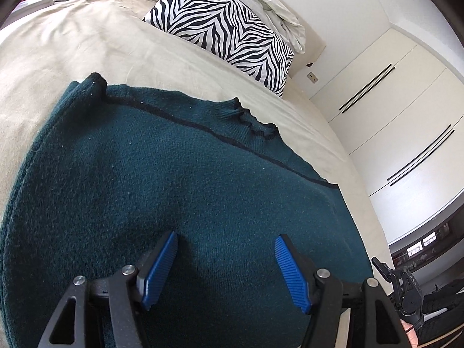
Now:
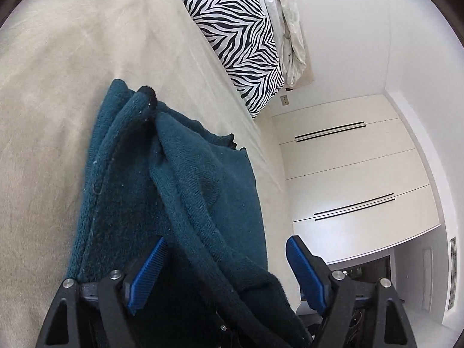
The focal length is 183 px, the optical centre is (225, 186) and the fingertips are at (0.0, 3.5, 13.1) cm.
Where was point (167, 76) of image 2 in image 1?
[134, 69]
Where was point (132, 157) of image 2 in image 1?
[87, 130]
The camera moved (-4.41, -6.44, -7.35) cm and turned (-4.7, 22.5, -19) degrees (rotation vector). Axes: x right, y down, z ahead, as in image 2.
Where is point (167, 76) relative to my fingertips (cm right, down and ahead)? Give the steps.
Same point in image 1: (134, 69)
Lens distortion: too large to triangulate
Estimated depth ≈ 19.3 cm
Right of the camera ≈ -7.4 cm
Down from the camera ≈ -14.0 cm
Offset = (right, down, depth) − fingertips = (-7.4, -14.0, 19.3) − (0.0, 3.5, 13.1) = (-7.4, -17.5, 6.2) cm
Between the fingers? no
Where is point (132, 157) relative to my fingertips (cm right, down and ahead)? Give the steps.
Same point in image 1: (87, 130)
Lens distortion: too large to triangulate
Estimated depth ≈ 12.1 cm
Right of the camera ≈ -6.8 cm
Down from the camera ≈ -2.1 cm
Offset = (right, down, depth) − fingertips = (-6.8, -2.1, 12.1) − (0.0, 3.5, 13.1) = (-6.8, -5.6, -1.0) cm
Between the fingers? no
